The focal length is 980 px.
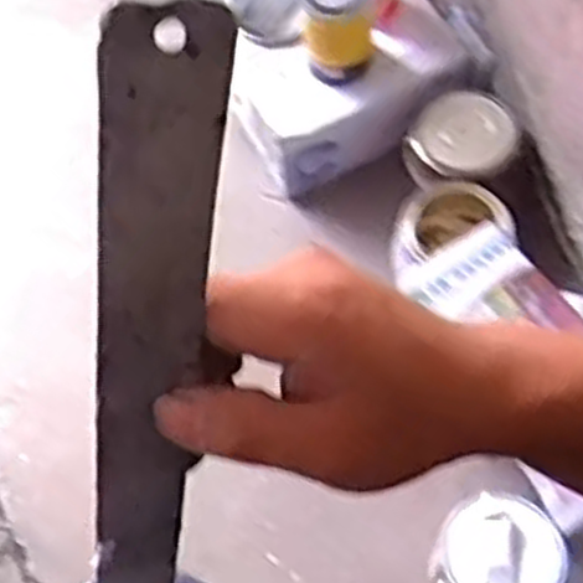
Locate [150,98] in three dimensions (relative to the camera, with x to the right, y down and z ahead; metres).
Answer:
(-0.033, -0.044, 0.237)

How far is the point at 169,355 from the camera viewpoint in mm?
296

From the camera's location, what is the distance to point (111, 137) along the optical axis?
240 millimetres

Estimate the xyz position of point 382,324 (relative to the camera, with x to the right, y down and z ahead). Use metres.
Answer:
(0.028, 0.010, 0.298)

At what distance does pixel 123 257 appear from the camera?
0.872ft

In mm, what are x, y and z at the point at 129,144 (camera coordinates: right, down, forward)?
(-39, -35, 243)

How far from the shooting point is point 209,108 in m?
0.242

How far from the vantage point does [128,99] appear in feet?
0.772

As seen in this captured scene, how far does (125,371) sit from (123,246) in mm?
48

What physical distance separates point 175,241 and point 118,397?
2.42 inches

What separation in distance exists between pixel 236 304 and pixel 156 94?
7.4cm

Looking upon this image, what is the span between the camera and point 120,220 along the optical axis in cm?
25.8

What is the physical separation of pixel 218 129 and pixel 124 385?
92 millimetres

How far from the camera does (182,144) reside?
0.812ft

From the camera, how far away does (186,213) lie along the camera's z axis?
0.864 feet

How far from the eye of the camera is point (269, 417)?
29.7 centimetres
